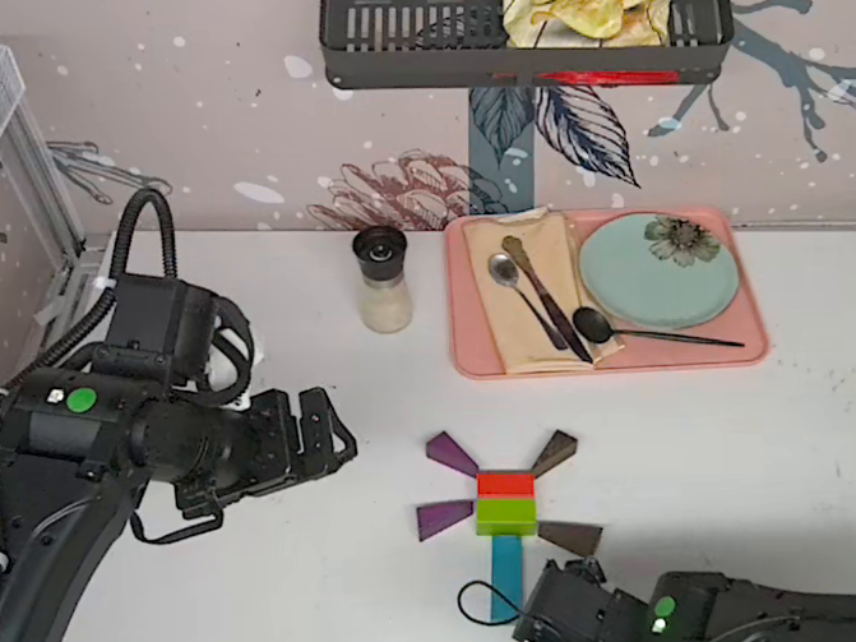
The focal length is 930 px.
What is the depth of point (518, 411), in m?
1.060
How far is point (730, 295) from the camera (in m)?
1.138
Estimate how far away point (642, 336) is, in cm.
111.9
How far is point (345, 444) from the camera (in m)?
0.729
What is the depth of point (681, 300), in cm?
114.2
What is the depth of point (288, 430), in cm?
66.5
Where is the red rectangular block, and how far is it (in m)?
(489, 485), 0.966 m
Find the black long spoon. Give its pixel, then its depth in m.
(591, 323), 1.108 m
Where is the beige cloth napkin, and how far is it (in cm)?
(522, 342), 110.6 cm
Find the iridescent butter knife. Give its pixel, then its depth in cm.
(577, 345), 110.6 cm
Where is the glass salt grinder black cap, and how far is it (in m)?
(387, 308), 1.106 m
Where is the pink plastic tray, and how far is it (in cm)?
(561, 292), 115.3 cm
